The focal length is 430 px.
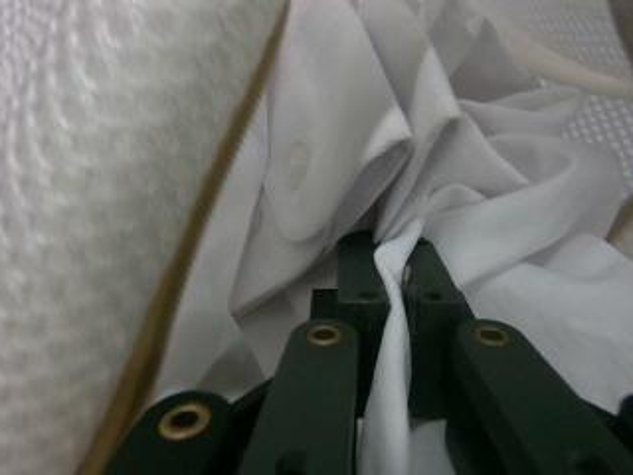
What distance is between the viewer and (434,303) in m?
0.072

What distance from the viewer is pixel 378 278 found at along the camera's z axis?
0.084 meters

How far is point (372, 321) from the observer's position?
76mm

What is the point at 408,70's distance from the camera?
0.097 m

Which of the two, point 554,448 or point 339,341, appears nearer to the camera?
point 554,448

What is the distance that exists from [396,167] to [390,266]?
0.021 meters

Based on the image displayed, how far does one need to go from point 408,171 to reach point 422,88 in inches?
0.76

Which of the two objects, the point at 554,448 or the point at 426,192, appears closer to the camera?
the point at 554,448

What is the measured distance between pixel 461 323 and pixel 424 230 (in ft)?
0.103

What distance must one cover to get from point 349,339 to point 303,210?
0.037 metres

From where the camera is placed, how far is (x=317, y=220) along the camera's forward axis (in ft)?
0.312

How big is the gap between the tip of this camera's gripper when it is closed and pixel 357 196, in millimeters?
26

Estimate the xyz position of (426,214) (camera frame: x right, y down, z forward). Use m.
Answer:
(0.026, -0.005, 0.100)

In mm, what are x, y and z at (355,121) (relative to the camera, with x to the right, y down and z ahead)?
(8, -25, 91)

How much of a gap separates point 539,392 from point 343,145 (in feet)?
0.196

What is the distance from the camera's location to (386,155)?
0.293ft

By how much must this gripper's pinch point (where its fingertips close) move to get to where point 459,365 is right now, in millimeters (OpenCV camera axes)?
(4, 12, -49)

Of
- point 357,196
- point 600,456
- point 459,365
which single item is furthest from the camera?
point 357,196

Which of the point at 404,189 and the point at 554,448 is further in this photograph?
the point at 404,189

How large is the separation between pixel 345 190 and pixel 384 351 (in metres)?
0.035

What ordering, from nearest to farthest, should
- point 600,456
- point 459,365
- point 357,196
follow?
point 600,456 < point 459,365 < point 357,196

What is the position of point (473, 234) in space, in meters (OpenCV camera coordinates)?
(0.038, -0.001, 0.100)

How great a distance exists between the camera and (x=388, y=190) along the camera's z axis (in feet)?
0.313

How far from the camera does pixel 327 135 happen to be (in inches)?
3.68

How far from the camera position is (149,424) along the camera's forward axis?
0.056 metres
